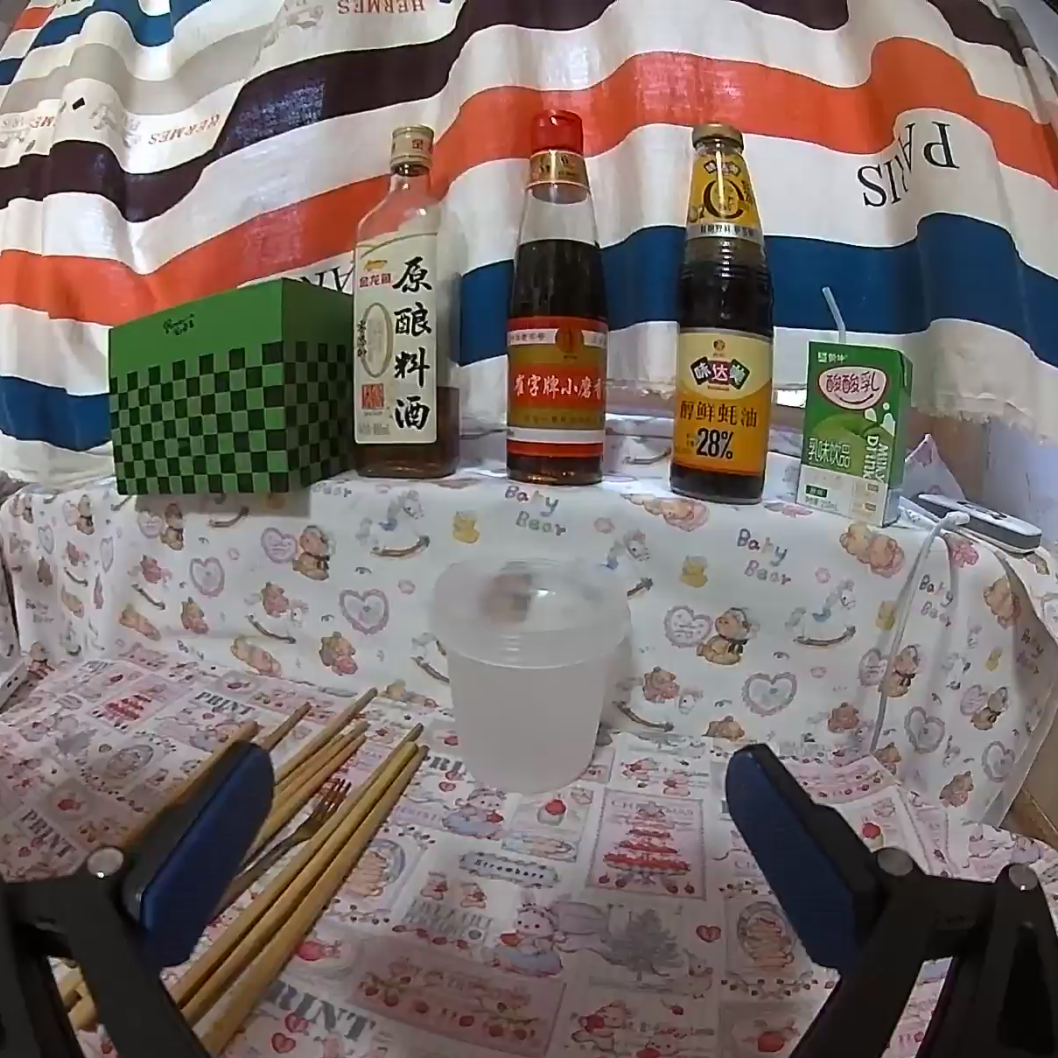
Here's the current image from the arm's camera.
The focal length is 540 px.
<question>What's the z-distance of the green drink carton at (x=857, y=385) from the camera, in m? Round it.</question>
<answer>0.25</answer>
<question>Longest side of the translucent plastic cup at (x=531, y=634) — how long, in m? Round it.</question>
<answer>0.13</answer>
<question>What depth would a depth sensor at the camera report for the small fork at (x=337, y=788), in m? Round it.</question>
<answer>0.26</answer>
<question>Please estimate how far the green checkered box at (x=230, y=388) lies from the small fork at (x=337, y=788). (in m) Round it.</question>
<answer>0.24</answer>
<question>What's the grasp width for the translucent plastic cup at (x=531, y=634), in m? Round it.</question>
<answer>0.07</answer>
